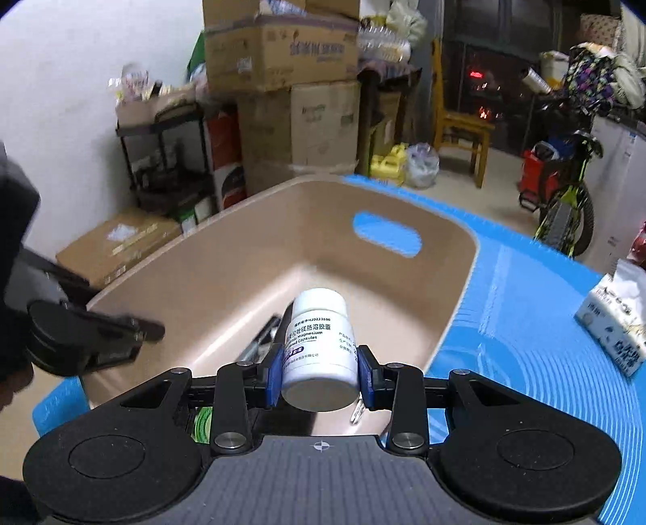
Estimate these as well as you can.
The camera sees the point at x=401, y=90 at a depth of 132.4 centimeters.
The distance separating the point at x=202, y=273 and the point at x=401, y=90 is roughly 157.1 centimeters.
In camera coordinates, the point at x=404, y=306 has a depth of 32.3 centimeters.
Along the camera's viewing axis, the point at x=407, y=143 is 173.1 centimeters out.
Comparing how far the point at x=394, y=137 and the point at x=183, y=204 are from the camera, the nearer is the point at x=183, y=204.
The photo places the point at x=74, y=278 at a depth of 17.3 centimeters.
